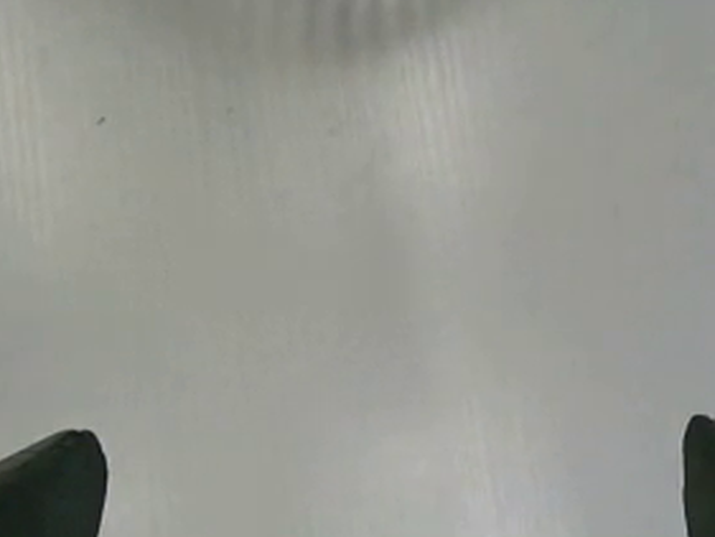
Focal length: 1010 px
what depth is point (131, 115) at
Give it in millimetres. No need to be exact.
By my estimate, point (131, 115) is 366 millimeters from the camera.
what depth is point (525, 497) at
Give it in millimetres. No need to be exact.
The camera sees point (525, 497) at a depth of 366 millimeters.
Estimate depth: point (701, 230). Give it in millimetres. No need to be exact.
The camera sees point (701, 230) at a depth of 370 millimeters.
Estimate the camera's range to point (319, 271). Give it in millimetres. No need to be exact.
The z-distance from the camera to point (319, 271) is 366 millimeters.
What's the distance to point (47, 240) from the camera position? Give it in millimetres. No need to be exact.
The camera sees point (47, 240) at a depth of 364 millimeters.
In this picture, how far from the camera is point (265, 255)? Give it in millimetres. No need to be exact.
In this image, the depth of point (265, 255) is roughly 366 millimeters.
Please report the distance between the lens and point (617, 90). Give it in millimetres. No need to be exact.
The distance from the camera to point (617, 90) is 371 millimeters.
